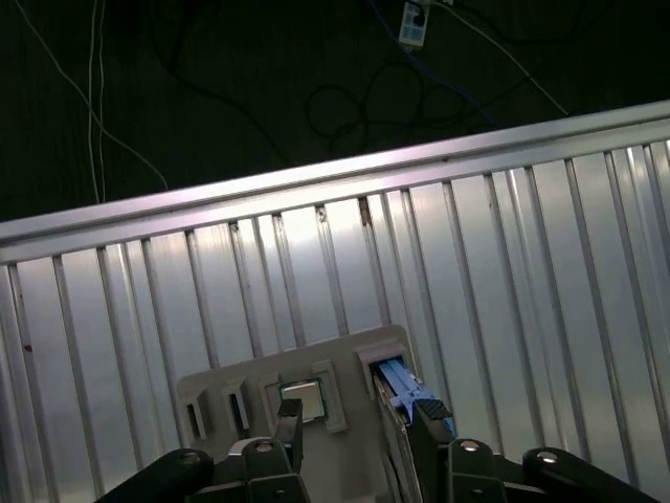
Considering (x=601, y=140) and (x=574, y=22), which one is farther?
(x=574, y=22)

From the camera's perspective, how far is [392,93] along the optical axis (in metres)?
1.24

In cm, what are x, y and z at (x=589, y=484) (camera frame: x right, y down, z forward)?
(6.0, 5.3, 9.6)

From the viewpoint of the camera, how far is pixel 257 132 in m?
1.21

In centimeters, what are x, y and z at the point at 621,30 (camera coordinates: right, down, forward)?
(90.2, -70.4, 128.4)

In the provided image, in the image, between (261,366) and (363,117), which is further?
(363,117)

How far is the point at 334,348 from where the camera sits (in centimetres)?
36.8

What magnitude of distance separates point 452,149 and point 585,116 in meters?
0.13

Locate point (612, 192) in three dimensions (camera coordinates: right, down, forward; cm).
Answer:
(26.9, -6.1, 39.5)

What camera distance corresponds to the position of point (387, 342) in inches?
14.47

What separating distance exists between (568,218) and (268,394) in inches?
12.62

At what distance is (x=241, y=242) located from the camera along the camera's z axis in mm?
378

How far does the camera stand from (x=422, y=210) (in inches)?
15.12

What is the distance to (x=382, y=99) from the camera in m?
1.23

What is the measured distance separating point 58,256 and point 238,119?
3.036 ft

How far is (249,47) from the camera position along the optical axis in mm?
1212

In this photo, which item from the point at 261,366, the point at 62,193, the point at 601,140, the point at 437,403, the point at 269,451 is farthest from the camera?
the point at 62,193

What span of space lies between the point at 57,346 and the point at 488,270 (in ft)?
1.30

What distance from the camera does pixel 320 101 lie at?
122.2cm

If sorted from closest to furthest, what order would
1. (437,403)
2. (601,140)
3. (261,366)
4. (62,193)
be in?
1. (437,403)
2. (261,366)
3. (601,140)
4. (62,193)

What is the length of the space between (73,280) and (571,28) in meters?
1.52

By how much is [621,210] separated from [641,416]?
19.6 centimetres

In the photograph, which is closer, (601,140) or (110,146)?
(601,140)
